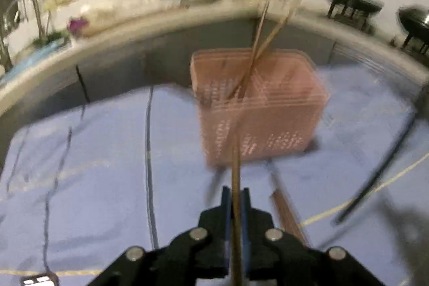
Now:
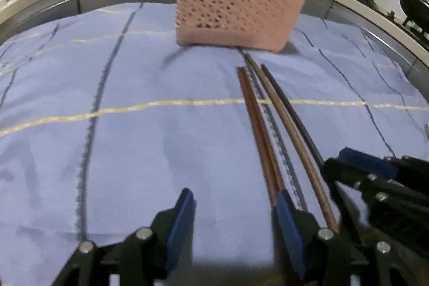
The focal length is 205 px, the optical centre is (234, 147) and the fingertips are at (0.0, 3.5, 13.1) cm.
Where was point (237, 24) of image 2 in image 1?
[263, 144]
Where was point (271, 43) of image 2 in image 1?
[295, 149]
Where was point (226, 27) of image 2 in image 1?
[251, 149]
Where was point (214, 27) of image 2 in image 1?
[241, 151]
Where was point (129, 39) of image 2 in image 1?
[158, 164]
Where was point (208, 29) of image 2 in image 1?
[235, 154]
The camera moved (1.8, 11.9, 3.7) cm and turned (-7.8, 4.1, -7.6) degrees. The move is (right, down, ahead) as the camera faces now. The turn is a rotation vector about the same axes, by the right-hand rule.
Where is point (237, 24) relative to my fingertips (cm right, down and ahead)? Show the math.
In image 1: (263, 144)
Lens distortion: too large to triangulate
Estimated depth ≈ 22.4 cm
Right of the camera ≈ 0.3 cm
Down from the camera ≈ -15.4 cm
From the fingertips = (right, down, depth) − fingertips = (0.3, -15.4, 22.4) − (0.0, 3.5, 13.1) = (0.3, -18.9, 9.3) cm
Would the fingertips close on that exact spot? no
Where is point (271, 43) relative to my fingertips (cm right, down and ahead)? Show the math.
In image 1: (295, 149)
Lens distortion: too large to triangulate
Estimated depth ≈ 25.8 cm
Right of the camera ≈ 5.2 cm
Down from the camera ≈ -14.6 cm
From the fingertips = (right, down, depth) − fingertips = (5.2, -14.6, 25.8) − (0.0, 3.5, 13.1) = (5.2, -18.1, 12.7) cm
Would the fingertips close on that exact spot? no
